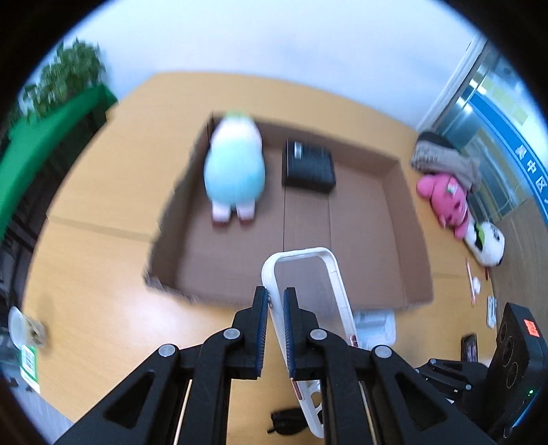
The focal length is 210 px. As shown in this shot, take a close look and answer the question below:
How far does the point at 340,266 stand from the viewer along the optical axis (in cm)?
35.3

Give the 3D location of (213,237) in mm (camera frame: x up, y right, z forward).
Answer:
(-9, -96, 332)

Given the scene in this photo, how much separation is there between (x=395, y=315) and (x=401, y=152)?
572 mm

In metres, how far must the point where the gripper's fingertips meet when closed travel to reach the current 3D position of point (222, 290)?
0.189

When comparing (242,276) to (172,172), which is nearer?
(242,276)

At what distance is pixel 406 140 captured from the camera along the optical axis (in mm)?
685

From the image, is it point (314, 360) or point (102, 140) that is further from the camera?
point (102, 140)

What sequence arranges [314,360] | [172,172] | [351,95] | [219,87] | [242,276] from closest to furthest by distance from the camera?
[314,360] → [242,276] → [172,172] → [219,87] → [351,95]

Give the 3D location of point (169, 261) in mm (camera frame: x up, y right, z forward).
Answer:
(-45, -156, 290)

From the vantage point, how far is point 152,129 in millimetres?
431

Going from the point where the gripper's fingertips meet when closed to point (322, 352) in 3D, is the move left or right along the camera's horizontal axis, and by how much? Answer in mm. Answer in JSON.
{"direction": "right", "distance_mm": 19}

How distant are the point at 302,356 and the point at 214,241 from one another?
281mm

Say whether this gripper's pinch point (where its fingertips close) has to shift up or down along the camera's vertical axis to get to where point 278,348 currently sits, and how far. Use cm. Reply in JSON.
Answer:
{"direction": "down", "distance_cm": 13.8}

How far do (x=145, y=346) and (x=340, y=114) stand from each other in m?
0.815

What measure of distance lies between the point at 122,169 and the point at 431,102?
1.257 m

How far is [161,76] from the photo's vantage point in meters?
0.591

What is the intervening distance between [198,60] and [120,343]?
3.057 feet

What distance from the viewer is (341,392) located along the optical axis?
0.158ft

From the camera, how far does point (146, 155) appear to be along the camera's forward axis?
38.7 centimetres

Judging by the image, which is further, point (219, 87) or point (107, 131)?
point (219, 87)

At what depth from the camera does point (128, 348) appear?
0.226 metres

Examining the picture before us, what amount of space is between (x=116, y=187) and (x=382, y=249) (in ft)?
1.823

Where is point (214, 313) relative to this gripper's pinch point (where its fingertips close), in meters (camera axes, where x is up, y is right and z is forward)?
(-0.084, -0.085, 0.153)

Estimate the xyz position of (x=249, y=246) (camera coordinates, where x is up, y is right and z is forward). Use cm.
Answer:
(-2.3, -3.7, 33.8)

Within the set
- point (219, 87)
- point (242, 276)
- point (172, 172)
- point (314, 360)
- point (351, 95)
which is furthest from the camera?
point (351, 95)

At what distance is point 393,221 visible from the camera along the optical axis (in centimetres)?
42.4

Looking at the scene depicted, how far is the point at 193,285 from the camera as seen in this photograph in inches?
11.45
